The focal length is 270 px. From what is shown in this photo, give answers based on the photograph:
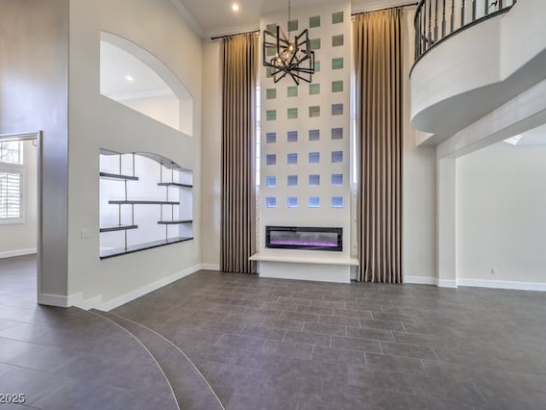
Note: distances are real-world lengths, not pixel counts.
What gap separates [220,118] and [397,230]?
4.75 metres

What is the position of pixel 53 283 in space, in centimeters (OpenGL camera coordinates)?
(-285, -102, -352)

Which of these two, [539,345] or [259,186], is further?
[259,186]

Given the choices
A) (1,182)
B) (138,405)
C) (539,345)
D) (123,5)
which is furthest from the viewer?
(1,182)

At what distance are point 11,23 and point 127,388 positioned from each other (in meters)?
4.99

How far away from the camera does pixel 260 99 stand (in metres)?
6.08

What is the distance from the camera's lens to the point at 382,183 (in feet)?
18.0

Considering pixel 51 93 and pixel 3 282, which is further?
pixel 3 282

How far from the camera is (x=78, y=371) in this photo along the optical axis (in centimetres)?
215

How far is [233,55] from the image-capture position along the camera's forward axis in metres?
6.41

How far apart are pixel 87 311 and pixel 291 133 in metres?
4.70

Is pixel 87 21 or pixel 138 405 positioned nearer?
pixel 138 405

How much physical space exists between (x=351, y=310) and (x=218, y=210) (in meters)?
3.80

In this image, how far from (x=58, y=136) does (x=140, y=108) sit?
4935mm

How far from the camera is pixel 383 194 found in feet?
17.9

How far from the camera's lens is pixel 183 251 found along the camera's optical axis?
5902 millimetres

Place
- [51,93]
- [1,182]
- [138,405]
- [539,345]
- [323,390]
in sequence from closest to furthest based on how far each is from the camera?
[138,405] < [323,390] < [539,345] < [51,93] < [1,182]

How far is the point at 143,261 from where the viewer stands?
4732mm

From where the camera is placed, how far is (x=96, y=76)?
3.86 meters

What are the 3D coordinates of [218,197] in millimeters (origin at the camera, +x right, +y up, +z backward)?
(-1304, 176, -6479)

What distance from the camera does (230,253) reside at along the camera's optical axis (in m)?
6.36

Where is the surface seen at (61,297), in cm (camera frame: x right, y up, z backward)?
(-272, -119, -348)

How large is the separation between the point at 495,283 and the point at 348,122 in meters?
4.19
